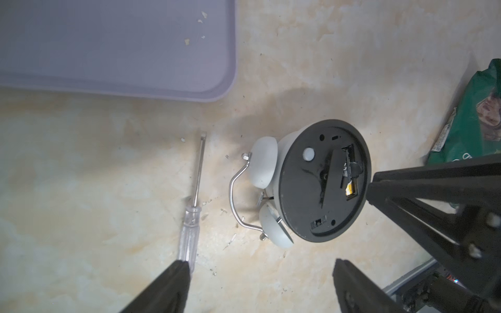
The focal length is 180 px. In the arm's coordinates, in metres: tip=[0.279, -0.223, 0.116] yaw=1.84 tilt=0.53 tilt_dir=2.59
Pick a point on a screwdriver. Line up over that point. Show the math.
Screwdriver: pixel (190, 230)
Going straight down, the gripper lands at: (218, 203)
Gap right in the image ≈ -0.030 m
Gap up in the image ≈ -0.021 m
Image right, in the arm's axes = (cos(yaw), sin(yaw)) = (cos(1.84), sin(1.84)) = (-0.266, 0.964)
Image up, in the arm's axes = (-sin(yaw), cos(yaw)) = (-0.964, -0.266)
Move = gap right · image right + gap up · image up = -0.030 · (-0.266, 0.964) + (-0.021) · (-0.964, -0.266) = (0.028, -0.023) m
Target = tip + move = (0.279, -0.223) + (0.028, -0.023) = (0.307, -0.246) m
Distance to move = √(0.028² + (-0.023)²) = 0.036 m
Lined up to begin with (within 0.02 m)? 0.036 ≥ 0.02, so no
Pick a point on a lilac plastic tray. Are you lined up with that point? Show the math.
Lilac plastic tray: pixel (110, 47)
Going straight down, the gripper lands at: (218, 203)
Gap right in the image ≈ -0.081 m
Gap up in the image ≈ 0.129 m
Image right, in the arm's axes = (cos(yaw), sin(yaw)) = (cos(1.84), sin(1.84)) = (-0.266, 0.964)
Image up, in the arm's axes = (-sin(yaw), cos(yaw)) = (-0.964, -0.266)
Move = gap right · image right + gap up · image up = -0.081 · (-0.266, 0.964) + 0.129 · (-0.964, -0.266) = (-0.103, -0.112) m
Target = tip + move = (0.279, -0.223) + (-0.103, -0.112) = (0.176, -0.335) m
Distance to move = √((-0.103)² + (-0.112)²) = 0.152 m
Lined up (within 0.02 m)? 0.152 ≥ 0.02, so no
